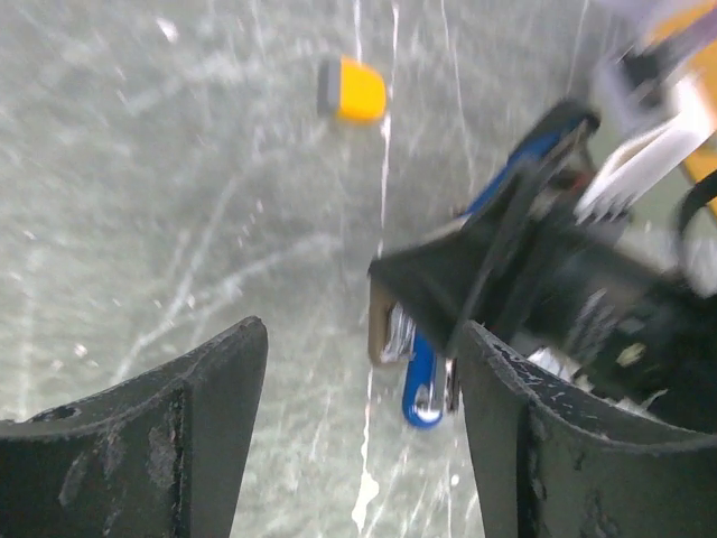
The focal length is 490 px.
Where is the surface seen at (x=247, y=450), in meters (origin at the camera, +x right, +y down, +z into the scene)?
(-0.029, 0.048, 0.128)

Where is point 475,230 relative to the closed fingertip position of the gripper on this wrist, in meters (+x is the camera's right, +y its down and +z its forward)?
(0.052, -0.036, 0.066)

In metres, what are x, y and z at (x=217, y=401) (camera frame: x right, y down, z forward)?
(-0.030, 0.029, 0.106)

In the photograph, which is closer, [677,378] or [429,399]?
[677,378]

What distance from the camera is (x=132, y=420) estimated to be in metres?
0.074

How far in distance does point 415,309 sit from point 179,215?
0.171 meters

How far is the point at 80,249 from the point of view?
29.3cm

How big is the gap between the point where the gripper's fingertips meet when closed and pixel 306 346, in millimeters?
205

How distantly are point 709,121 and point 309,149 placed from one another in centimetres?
26.2

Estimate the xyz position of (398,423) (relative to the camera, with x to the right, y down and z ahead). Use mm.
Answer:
(31, 119, 371)

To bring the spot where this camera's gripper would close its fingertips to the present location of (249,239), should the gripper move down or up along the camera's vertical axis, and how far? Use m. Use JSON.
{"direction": "up", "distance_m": 0.039}

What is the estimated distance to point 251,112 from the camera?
358 mm

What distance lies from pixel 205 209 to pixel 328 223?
0.298 ft

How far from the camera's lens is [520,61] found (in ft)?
1.686

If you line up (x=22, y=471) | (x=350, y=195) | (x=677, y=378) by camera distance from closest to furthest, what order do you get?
(x=22, y=471) < (x=677, y=378) < (x=350, y=195)

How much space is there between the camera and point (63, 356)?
0.280 meters

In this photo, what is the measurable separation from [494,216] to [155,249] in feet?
0.706

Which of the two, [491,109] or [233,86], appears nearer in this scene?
[233,86]

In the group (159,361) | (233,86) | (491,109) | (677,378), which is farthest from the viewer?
(491,109)

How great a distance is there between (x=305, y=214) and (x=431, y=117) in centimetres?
16.3

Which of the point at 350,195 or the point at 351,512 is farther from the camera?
the point at 350,195

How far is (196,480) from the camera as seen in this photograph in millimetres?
95

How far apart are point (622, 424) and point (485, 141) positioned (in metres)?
0.433

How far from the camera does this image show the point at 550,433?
6.9cm

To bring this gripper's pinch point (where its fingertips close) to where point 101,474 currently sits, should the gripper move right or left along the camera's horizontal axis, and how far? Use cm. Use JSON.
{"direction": "left", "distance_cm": 3.4}

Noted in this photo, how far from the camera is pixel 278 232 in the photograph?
35.2cm

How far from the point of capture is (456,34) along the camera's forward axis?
0.475m
